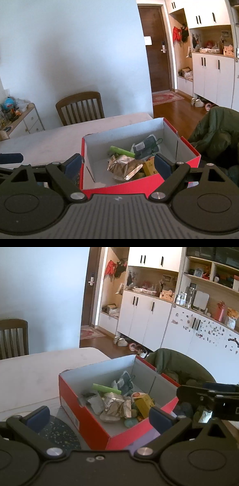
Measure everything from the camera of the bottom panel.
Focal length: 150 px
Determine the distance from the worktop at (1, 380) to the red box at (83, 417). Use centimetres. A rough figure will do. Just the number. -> 35
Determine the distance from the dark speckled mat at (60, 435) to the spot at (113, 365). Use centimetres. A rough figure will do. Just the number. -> 24
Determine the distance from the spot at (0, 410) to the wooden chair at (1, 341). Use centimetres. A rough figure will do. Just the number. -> 82
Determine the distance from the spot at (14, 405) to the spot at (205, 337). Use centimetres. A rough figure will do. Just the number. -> 182
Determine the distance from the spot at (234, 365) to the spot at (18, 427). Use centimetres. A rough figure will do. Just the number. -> 185
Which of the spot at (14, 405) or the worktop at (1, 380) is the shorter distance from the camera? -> spot at (14, 405)
